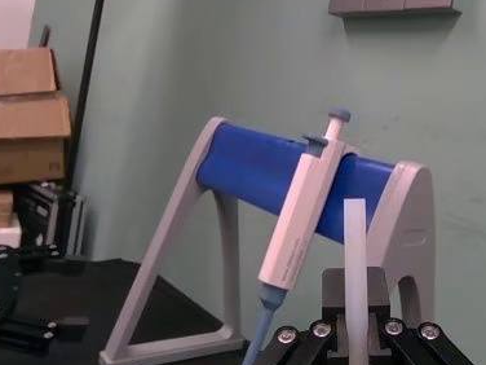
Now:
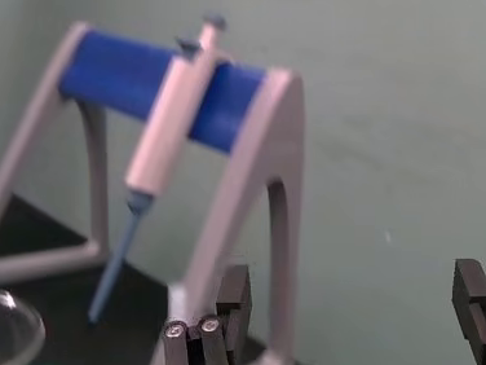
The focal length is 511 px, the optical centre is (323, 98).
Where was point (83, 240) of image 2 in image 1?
[218, 324]
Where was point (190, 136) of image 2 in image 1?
[319, 229]
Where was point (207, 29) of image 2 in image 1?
[333, 123]
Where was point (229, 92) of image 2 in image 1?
[356, 184]
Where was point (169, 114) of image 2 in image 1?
[299, 209]
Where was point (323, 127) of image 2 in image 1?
[451, 206]
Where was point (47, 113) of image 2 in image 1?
[187, 203]
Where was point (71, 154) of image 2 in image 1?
[206, 233]
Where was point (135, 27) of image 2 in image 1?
[261, 111]
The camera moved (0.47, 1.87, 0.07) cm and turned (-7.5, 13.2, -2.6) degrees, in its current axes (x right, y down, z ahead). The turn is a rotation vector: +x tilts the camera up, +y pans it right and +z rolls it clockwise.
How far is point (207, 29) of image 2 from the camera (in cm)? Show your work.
Same point in image 1: (333, 123)
Lens distortion: small
Without the rotation = (333, 123) rotated by (7.5, -13.2, 2.6) degrees = (214, 53)
Disparity in y = 53 - 29 = 24 px
Pixels from centre = 53 - 98 = -45 px
Depth = (focal length * move down - pixels from centre * move ahead) / disparity = (511 * 1.87 - (-45) * 0.07) / 24 = (955.57 - (-3.15)) / 24 = 958.72 / 24 = 39.9 cm
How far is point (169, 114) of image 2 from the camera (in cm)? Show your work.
Same point in image 1: (299, 209)
Lens distortion: small
Without the rotation = (299, 209) rotated by (7.5, -13.2, 2.6) degrees = (175, 139)
Disparity in y = 139 - 114 = 25 px
Pixels from centre = 139 - 98 = 41 px
Depth = (focal length * move down - pixels from centre * move ahead) / disparity = (511 * 1.87 - 41 * 0.07) / 25 = (955.57 - 2.87) / 25 = 952.7 / 25 = 38.1 cm
